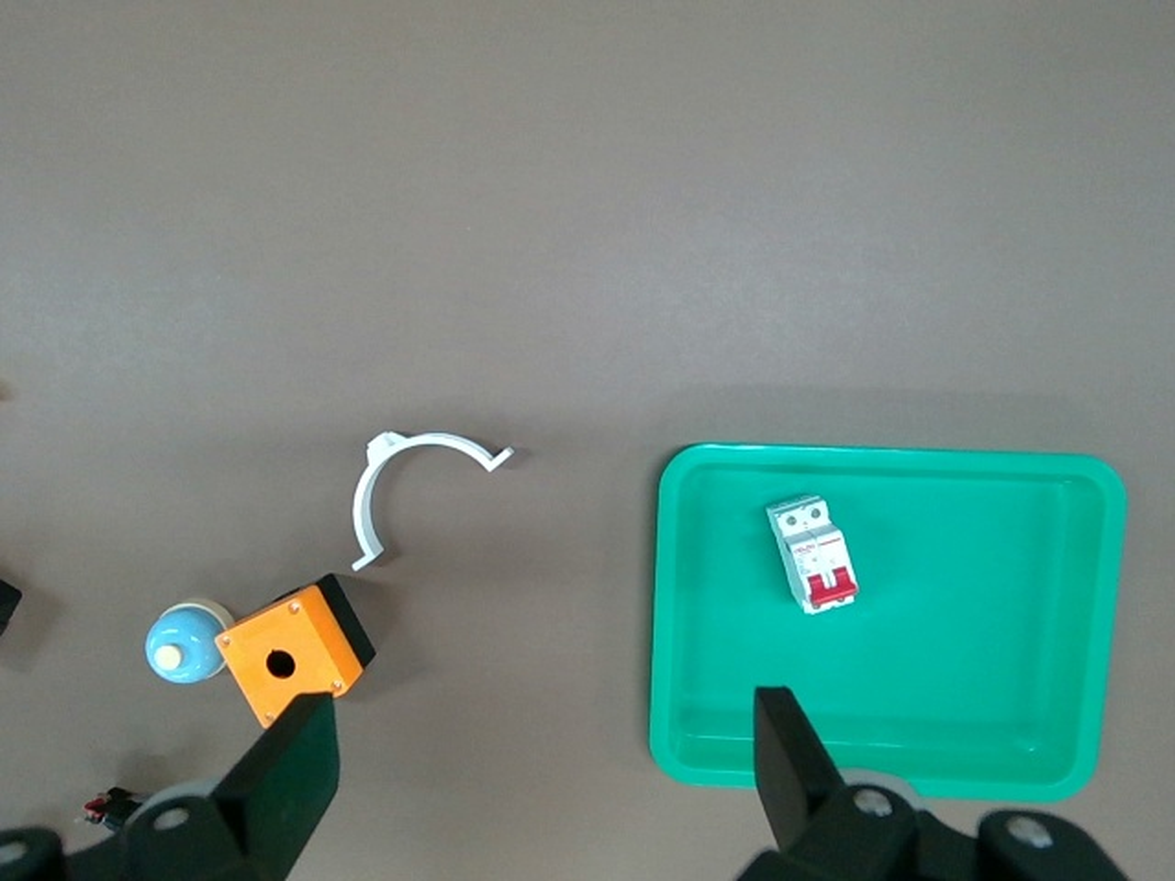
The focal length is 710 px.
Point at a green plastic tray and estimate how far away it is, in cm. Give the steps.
Position in the image: (957, 680)
Opposite edges: (654, 611), (1111, 630)
Span in the image = √((1111 - 654)² + (630 - 611)²) = 457 px
Actual span ≈ 33.6 cm
Depth = focal length · actual span / span in the image = 710 · 33.6 / 457 = 52.2 cm
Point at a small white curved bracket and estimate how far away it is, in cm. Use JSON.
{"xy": [386, 445], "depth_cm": 53.8}
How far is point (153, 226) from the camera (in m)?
0.541
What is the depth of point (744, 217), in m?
0.516
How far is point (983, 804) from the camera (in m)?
0.565
